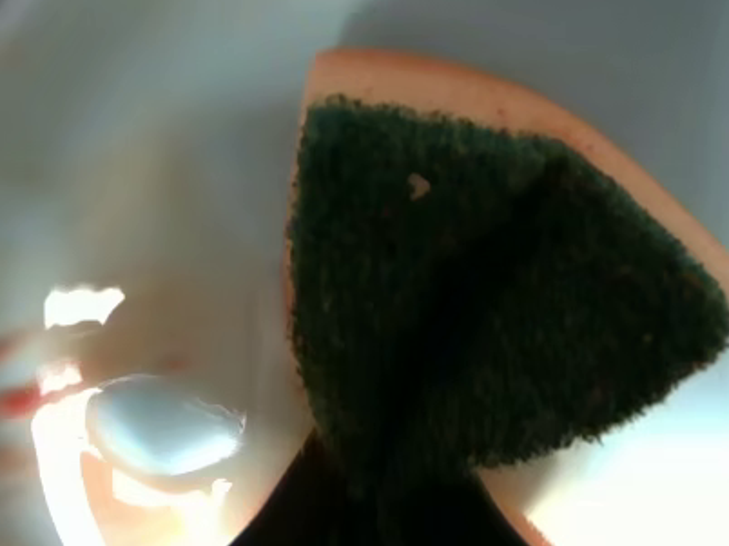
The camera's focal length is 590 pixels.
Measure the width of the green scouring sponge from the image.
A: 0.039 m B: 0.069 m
B
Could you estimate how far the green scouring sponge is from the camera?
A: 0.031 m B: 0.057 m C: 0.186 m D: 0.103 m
D
